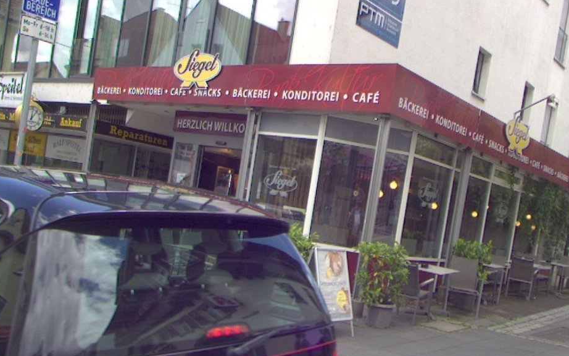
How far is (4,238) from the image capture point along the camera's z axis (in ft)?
8.61

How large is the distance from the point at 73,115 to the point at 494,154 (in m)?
11.9

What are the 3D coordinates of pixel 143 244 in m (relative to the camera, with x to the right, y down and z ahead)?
(-0.52, 0.24, 2.25)

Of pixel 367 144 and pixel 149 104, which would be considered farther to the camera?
pixel 149 104

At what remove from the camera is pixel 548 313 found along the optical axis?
11.9 meters

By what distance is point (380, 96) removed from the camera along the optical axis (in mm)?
9075

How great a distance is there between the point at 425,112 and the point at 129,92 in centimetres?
666

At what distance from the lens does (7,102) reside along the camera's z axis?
56.8 ft

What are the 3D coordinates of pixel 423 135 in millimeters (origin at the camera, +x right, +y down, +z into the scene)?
(2338, -686, 10269)

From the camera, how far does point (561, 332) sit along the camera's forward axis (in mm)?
9866

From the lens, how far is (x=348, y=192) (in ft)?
42.4

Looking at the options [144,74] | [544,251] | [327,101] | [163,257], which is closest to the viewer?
[163,257]

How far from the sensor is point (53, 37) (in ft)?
24.1

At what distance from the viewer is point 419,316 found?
9539mm

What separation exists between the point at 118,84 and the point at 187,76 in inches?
92.7

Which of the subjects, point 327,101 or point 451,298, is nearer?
point 327,101

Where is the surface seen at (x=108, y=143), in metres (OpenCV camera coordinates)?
(-4.74, -0.87, 16.77)

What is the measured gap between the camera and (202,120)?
42.4 feet

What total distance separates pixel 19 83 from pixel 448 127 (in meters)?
12.1

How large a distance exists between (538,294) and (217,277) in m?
13.7

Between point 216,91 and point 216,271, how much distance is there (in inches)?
360

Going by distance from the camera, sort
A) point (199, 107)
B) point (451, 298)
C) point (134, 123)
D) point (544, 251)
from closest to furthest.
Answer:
point (451, 298), point (199, 107), point (134, 123), point (544, 251)
